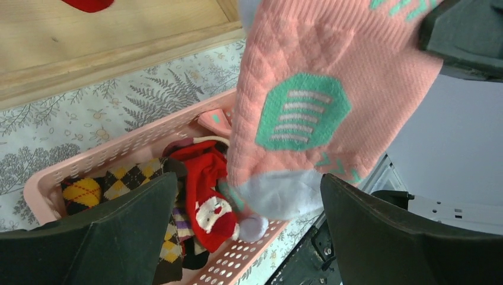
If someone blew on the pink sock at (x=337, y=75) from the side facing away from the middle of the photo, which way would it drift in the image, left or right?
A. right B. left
B.
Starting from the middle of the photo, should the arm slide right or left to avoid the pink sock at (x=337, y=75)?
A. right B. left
B.
